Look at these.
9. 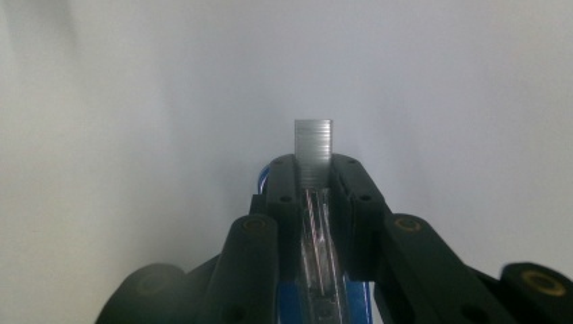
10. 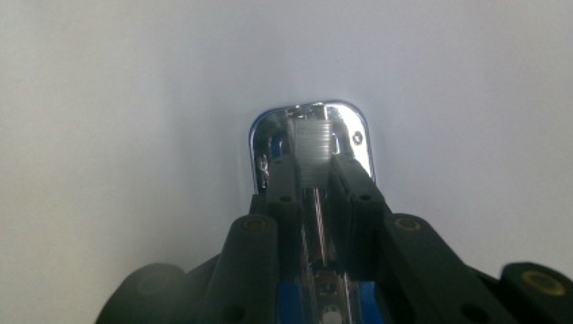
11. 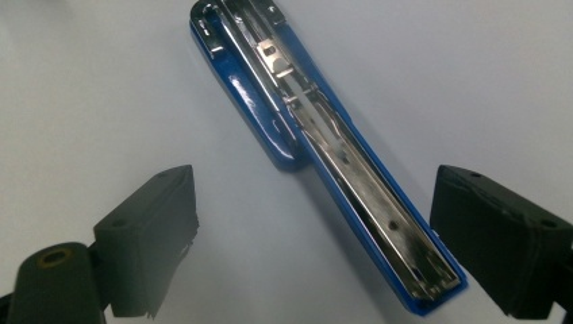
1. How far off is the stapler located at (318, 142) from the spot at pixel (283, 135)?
30 mm.
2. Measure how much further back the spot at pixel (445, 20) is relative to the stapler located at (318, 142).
60 mm.
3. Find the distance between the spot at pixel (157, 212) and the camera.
74 mm.
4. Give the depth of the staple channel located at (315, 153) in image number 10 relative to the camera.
96 mm.
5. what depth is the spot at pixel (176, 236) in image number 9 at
178 mm.
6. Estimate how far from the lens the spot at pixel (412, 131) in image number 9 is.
170 mm.
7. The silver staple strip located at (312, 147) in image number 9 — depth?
98 mm.
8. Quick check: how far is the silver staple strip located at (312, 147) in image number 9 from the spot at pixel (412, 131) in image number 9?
98 mm.
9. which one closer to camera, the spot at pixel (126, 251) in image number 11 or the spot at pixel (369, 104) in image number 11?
The spot at pixel (126, 251) in image number 11.
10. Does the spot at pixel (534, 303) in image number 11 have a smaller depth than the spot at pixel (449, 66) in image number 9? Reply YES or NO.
YES.
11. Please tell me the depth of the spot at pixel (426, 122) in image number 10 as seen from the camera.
137 mm.
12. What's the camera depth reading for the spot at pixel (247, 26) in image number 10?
145 mm.
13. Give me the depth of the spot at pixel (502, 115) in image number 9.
167 mm.
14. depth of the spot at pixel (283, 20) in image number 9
180 mm.
